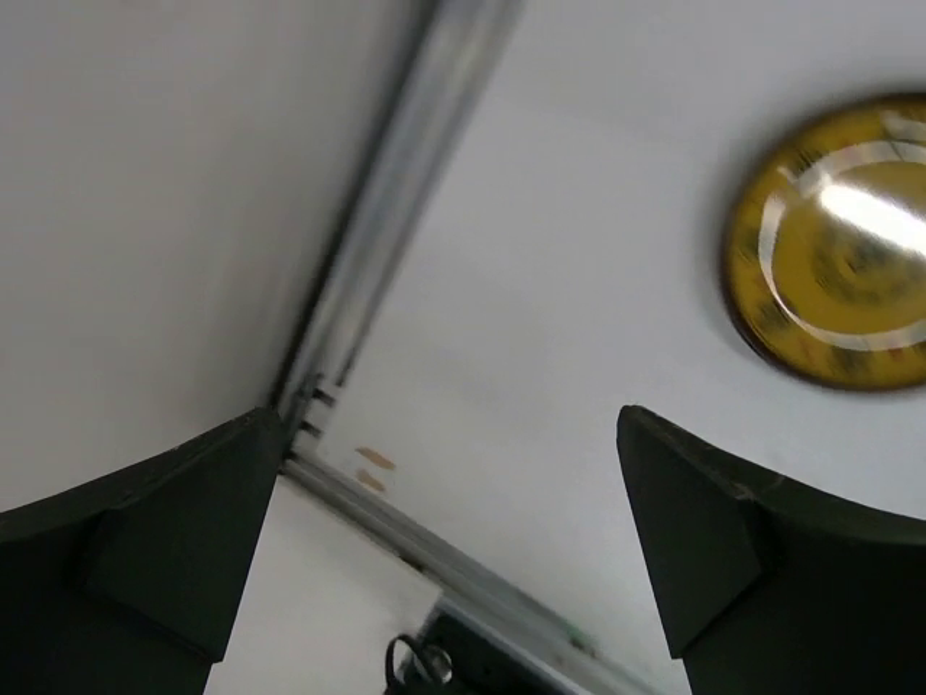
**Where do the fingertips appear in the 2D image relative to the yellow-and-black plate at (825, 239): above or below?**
The fingertips appear below the yellow-and-black plate at (825, 239) in the 2D image.

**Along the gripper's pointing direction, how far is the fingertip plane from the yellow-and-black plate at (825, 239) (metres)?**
The yellow-and-black plate at (825, 239): 0.150m.

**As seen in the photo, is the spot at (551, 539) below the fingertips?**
Yes.

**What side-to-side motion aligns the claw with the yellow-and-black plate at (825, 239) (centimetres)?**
It's 19.4cm to the right.

